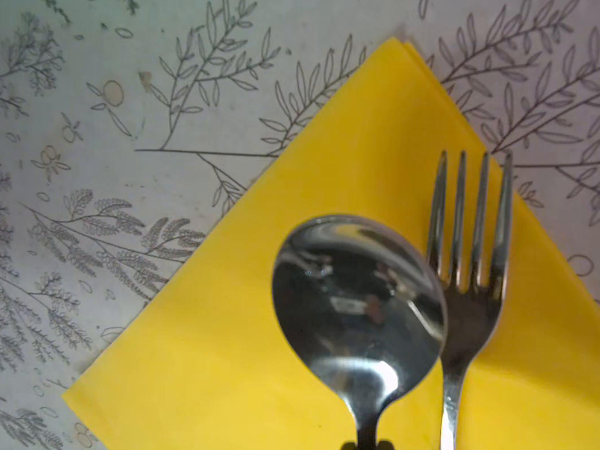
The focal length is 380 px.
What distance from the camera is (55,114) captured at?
16.3 cm

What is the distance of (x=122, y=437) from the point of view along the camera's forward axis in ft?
0.59

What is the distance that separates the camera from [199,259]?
14.7 centimetres

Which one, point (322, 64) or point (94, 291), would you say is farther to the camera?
point (94, 291)

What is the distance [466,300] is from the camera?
10.2 cm

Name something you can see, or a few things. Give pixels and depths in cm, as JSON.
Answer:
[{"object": "paper napkin", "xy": [567, 417], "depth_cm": 9.7}]

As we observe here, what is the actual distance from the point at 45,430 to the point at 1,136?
14.0 cm

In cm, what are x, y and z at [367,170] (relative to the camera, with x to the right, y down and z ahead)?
(2.0, -1.5, 11.0)

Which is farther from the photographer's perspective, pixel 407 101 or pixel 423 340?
pixel 407 101

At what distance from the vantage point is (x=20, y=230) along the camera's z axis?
0.19m

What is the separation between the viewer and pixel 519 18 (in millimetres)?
87

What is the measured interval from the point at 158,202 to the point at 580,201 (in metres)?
0.14

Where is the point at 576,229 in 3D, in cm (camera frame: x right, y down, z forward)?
(7.2, 0.1, 8.9)

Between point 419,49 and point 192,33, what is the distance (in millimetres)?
71

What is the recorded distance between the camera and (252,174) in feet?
0.43

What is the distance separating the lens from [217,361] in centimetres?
15.3

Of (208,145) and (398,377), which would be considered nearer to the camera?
(398,377)

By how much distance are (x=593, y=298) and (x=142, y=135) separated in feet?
0.49
